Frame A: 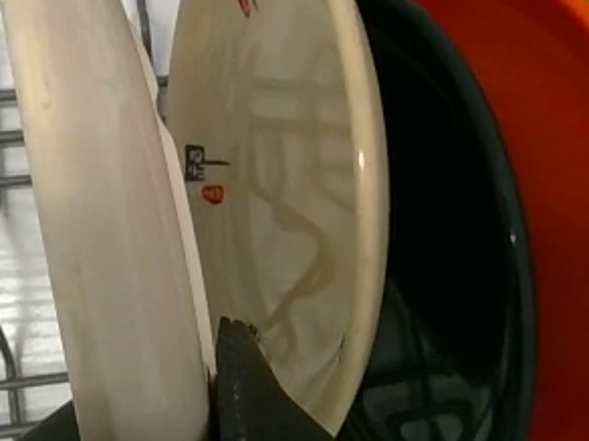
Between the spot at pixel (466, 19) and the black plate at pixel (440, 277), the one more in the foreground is the black plate at pixel (440, 277).
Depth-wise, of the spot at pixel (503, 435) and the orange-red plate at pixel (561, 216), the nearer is the spot at pixel (503, 435).
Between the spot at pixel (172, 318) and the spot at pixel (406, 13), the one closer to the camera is the spot at pixel (172, 318).
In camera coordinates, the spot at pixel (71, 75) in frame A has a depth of 0.08 m.
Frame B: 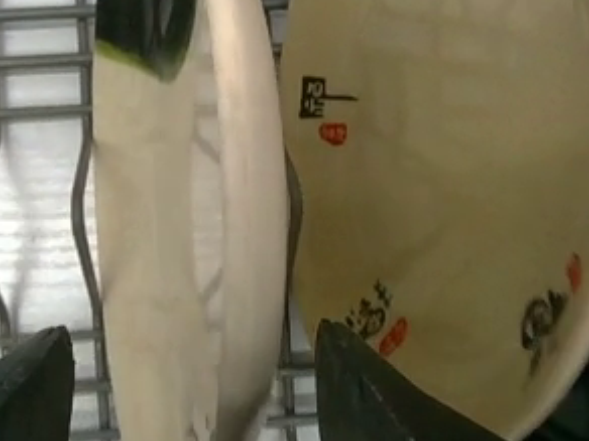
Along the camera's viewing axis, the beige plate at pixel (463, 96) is 0.18 m out.
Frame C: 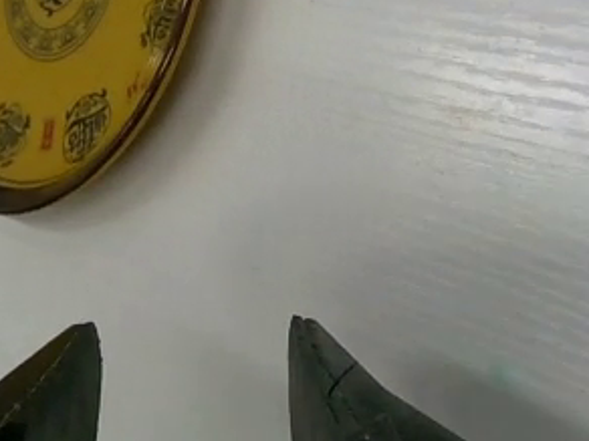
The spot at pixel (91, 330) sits 0.14 m from the camera.
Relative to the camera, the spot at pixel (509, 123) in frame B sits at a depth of 0.16 m.
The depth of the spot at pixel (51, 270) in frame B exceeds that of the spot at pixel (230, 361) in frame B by 0.12 m.
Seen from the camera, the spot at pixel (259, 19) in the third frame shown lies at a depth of 0.21 m.
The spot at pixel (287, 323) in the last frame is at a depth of 0.20 m.
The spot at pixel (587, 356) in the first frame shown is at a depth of 0.18 m.
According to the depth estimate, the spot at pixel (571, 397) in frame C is 0.16 m from the camera.
